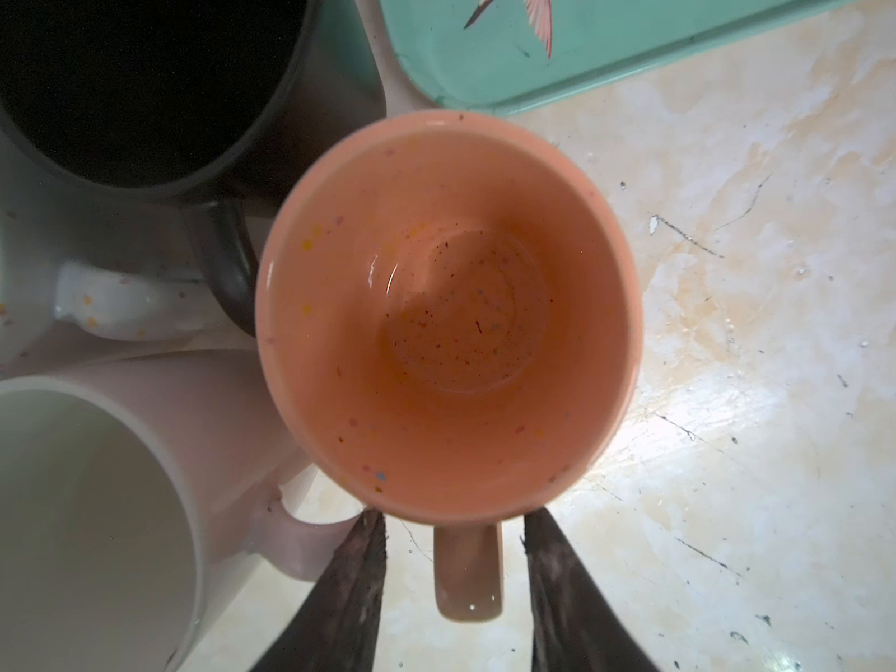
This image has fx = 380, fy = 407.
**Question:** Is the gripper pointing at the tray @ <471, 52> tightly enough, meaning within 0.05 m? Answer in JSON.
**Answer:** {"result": false}

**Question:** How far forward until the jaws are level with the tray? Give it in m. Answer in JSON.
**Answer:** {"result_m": 0.137}

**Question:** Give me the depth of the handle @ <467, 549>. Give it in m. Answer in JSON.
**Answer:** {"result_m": 0.096}

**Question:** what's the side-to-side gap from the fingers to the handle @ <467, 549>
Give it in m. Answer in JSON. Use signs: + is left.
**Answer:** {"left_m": -0.005}

